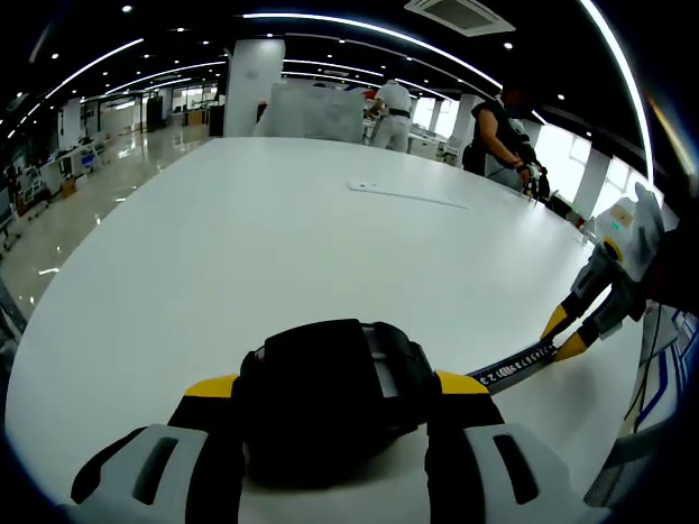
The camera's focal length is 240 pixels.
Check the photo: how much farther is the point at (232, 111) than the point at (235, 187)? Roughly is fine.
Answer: 339 cm.
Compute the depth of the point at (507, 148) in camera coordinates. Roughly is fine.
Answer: 111 cm.
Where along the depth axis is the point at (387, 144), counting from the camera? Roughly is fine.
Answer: 268 cm.
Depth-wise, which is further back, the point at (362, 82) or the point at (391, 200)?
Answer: The point at (362, 82).
